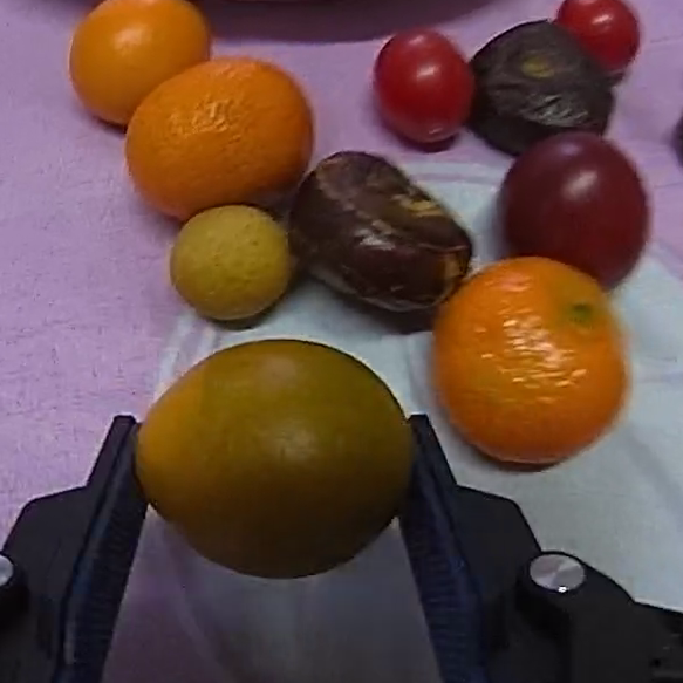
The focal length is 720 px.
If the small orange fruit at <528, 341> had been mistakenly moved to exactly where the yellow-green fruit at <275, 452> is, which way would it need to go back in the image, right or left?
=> Right
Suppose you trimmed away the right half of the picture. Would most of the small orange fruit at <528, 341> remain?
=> No
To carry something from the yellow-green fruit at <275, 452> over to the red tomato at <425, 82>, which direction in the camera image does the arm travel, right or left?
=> Right
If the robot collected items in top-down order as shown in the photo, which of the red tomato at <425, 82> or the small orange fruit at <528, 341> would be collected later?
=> The small orange fruit
